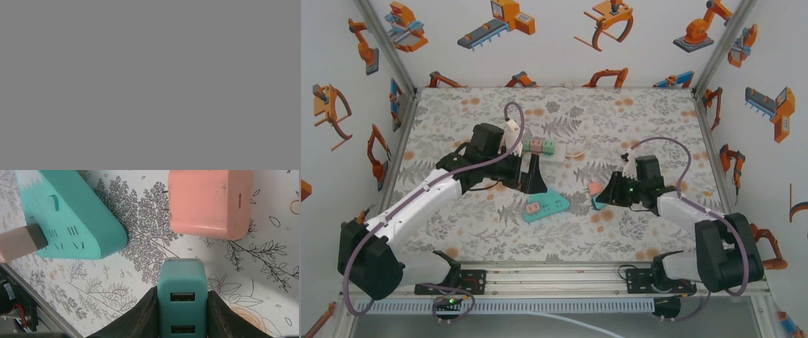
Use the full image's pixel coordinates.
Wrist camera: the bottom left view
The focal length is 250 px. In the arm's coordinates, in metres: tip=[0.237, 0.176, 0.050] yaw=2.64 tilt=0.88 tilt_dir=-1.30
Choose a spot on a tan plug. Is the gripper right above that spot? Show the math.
Tan plug: at (11, 244)
Spot straight below the gripper: (219, 278)
Gap right in the image ≈ -0.191 m
Gap up in the image ≈ 0.009 m
Image right, in the arm's axes = (cos(yaw), sin(yaw)) = (cos(2.64), sin(2.64)) = (-0.877, 0.481)
Image up, in the arm's axes = (-sin(yaw), cos(yaw)) = (-0.481, -0.877)
Move = gap right × image right + gap up × image up = -0.191 × (-0.877, 0.481) + 0.009 × (-0.481, -0.877) = (0.163, -0.100) m
Target = tip + move = (0.237, 0.176) + (0.163, -0.100) = (0.400, 0.076) m
Length of the move = √(0.163² + (-0.100)²) = 0.191 m
Lined up (within 0.02 m)? 0.191 ≥ 0.02, so no
